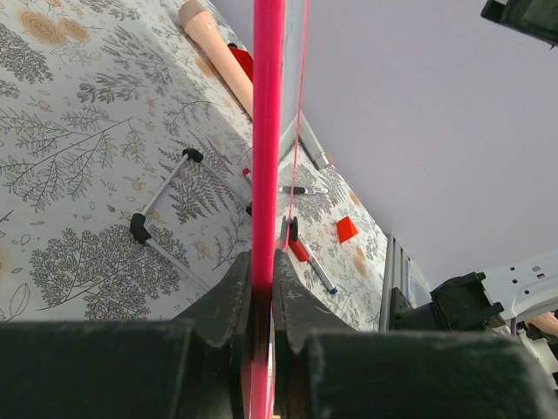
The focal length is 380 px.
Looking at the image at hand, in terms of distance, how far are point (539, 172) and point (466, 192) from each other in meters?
0.132

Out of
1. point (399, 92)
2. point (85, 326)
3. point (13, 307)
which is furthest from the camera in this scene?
point (399, 92)

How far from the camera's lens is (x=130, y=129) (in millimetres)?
361

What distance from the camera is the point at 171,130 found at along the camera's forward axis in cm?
41.5

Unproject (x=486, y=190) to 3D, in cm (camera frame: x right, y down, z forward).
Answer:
(43.1, -3.9, 79.0)

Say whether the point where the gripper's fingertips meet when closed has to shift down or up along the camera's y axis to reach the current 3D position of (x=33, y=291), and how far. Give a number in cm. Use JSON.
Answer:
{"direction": "down", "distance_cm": 2.8}

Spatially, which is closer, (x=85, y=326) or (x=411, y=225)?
(x=85, y=326)

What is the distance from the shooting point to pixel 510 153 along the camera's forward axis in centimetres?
75.2

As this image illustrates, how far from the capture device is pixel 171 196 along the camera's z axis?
0.356 meters

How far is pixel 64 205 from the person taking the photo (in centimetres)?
26.1

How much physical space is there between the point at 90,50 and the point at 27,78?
0.333 feet

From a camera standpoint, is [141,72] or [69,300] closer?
[69,300]

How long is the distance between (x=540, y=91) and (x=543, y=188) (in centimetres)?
19.0

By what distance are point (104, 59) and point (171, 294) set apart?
263mm

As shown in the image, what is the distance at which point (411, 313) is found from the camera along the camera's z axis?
1.932 ft

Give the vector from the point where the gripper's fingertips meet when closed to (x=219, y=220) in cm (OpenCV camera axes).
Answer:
(-5.6, -0.9, 24.6)

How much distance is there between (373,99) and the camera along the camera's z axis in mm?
784

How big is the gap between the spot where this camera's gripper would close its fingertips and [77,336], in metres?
0.116

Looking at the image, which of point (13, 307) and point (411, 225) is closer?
point (13, 307)

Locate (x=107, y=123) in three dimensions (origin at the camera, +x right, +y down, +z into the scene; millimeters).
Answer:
(-159, -79, 341)

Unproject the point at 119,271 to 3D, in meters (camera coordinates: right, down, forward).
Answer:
(-0.116, 0.045, 0.267)

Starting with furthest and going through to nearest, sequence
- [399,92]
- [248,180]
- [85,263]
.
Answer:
1. [399,92]
2. [248,180]
3. [85,263]

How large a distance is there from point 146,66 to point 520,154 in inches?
27.70

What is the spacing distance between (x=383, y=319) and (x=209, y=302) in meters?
0.550

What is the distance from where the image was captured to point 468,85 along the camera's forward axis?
728 mm

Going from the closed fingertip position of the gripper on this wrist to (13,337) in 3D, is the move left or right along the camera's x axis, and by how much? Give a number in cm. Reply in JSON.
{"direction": "left", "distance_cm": 1.7}

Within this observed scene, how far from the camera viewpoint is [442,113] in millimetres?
758
